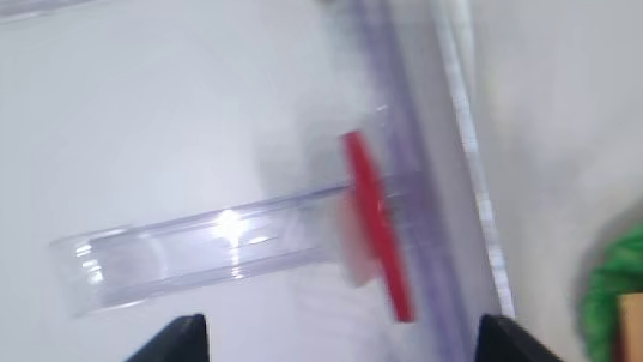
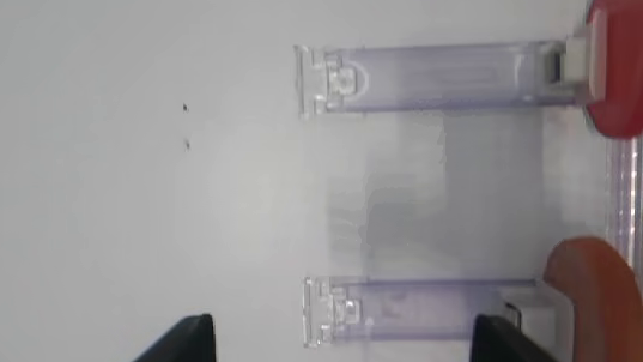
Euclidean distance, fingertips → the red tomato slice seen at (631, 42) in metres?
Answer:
0.203 m.
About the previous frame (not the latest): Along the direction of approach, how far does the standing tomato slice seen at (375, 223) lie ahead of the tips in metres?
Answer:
0.107 m.
